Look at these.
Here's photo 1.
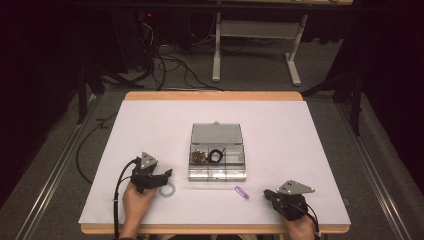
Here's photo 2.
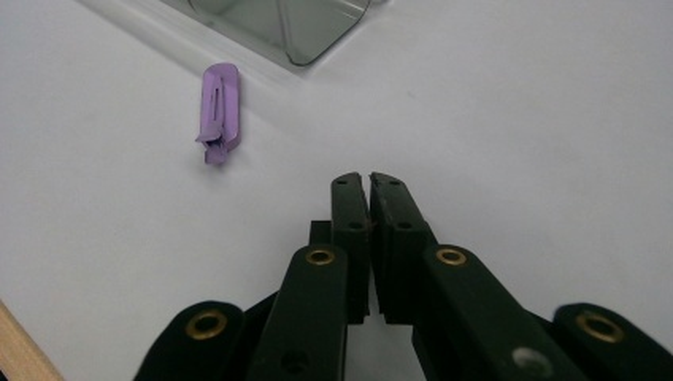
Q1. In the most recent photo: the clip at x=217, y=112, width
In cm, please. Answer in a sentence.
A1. To fit around the clip at x=217, y=112, the fingers should spread 1.6 cm.

